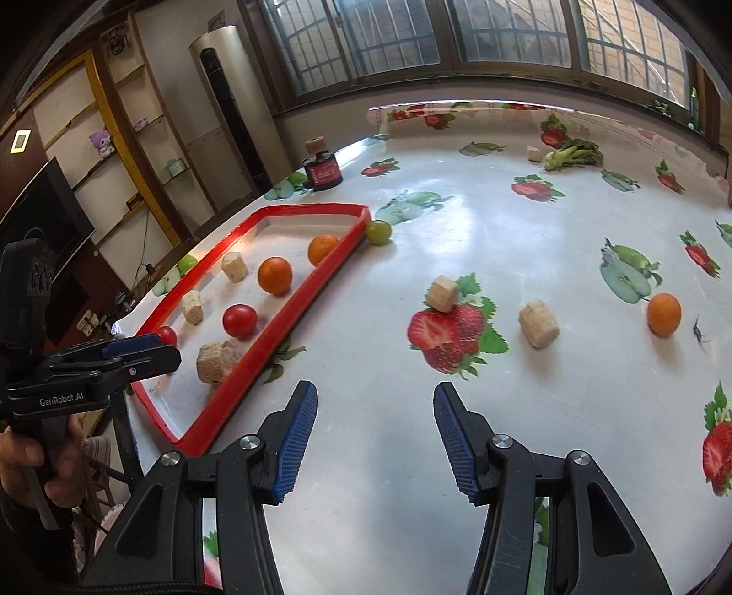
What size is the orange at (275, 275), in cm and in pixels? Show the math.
True size ≈ 3.6 cm
Edge pixels: (275, 256), (275, 294)
Size in pixels = 294 − 256 = 38 px
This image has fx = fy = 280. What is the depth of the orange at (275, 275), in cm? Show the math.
Depth = focal length × true size / size in pixels = 280 × 3.6 / 38 = 26.5 cm
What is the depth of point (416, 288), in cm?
23.6
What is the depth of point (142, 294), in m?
1.400
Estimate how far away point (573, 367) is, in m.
0.153
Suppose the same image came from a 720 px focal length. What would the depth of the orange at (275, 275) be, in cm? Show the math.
Depth = focal length × true size / size in pixels = 720 × 3.6 / 38 = 68.2 cm
